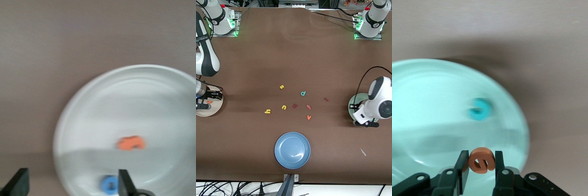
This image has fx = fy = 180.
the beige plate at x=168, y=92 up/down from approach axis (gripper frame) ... 7.6 cm up
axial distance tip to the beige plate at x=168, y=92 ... 5.3 cm
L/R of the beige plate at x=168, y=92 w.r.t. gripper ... Right
